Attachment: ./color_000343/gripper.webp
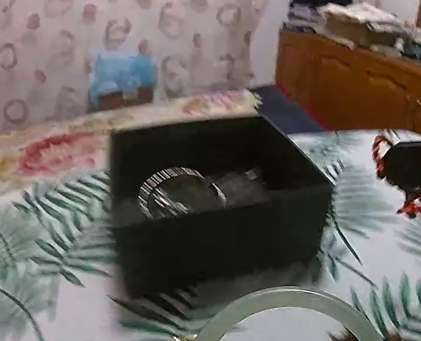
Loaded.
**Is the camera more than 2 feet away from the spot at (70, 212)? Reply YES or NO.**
NO

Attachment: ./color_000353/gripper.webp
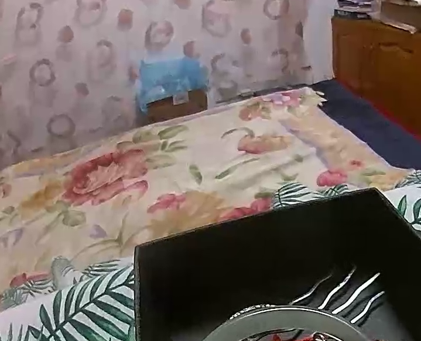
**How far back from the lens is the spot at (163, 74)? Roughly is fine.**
6 feet

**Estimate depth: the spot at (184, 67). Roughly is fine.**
6 feet

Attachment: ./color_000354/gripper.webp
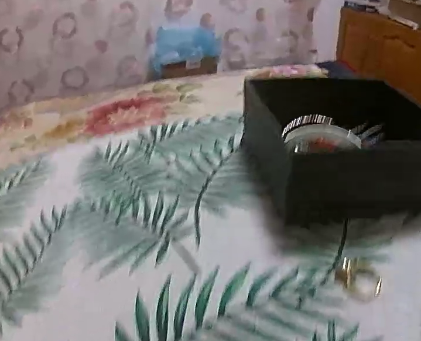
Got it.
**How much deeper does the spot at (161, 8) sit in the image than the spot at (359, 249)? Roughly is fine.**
6 feet

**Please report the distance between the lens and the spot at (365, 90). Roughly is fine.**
1 foot

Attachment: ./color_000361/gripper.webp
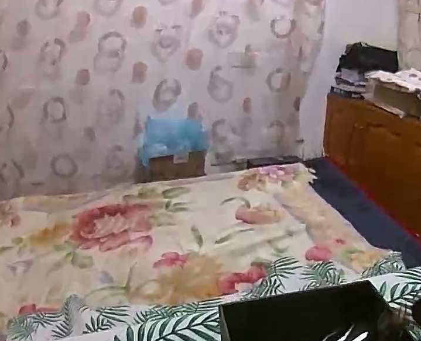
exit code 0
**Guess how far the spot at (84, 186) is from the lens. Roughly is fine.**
7 feet

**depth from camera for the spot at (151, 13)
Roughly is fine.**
6 feet

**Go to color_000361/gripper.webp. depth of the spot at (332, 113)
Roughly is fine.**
7 feet

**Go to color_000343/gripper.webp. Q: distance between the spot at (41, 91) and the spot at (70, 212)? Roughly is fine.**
6 feet

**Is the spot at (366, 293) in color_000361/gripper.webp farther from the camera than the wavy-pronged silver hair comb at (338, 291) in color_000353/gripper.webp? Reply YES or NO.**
YES

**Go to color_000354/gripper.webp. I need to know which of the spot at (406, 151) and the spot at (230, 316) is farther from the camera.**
the spot at (406, 151)

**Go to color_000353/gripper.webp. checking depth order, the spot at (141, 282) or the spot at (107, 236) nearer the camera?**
the spot at (141, 282)

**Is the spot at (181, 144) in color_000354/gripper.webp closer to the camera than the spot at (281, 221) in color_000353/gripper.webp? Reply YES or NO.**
NO

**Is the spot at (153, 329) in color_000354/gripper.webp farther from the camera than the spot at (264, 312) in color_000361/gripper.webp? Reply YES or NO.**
NO

